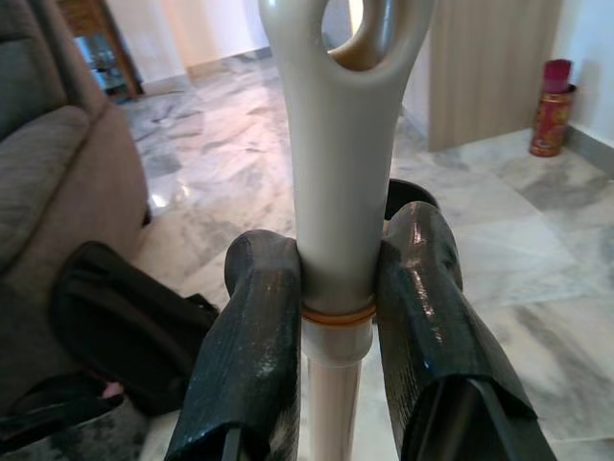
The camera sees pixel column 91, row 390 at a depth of 83 centimeters.
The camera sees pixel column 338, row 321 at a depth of 10 centimeters.
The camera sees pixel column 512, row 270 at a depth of 104 centimeters.
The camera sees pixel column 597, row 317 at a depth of 89 centimeters.
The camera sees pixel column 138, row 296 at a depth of 90 centimeters.
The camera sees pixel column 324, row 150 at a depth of 7 centimeters.
